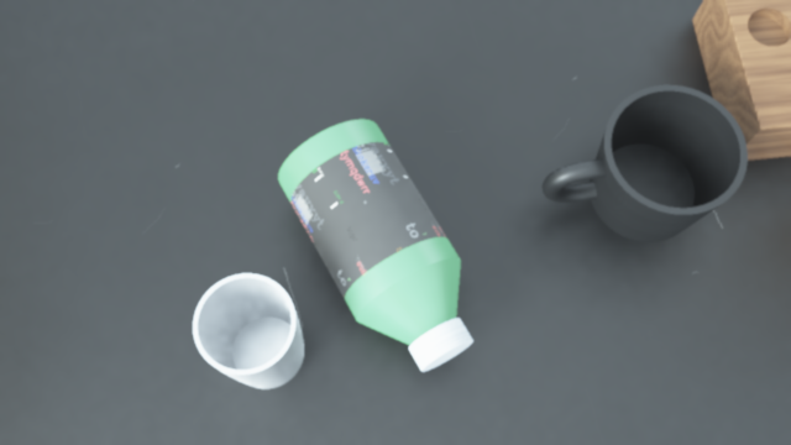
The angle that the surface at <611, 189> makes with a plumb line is 5 deg.
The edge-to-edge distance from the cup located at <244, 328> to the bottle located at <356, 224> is 2.6 centimeters.
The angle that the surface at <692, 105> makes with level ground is 86 deg.
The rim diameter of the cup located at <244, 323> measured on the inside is 4.3 centimeters.
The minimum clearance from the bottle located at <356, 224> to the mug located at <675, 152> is 5.9 centimeters.
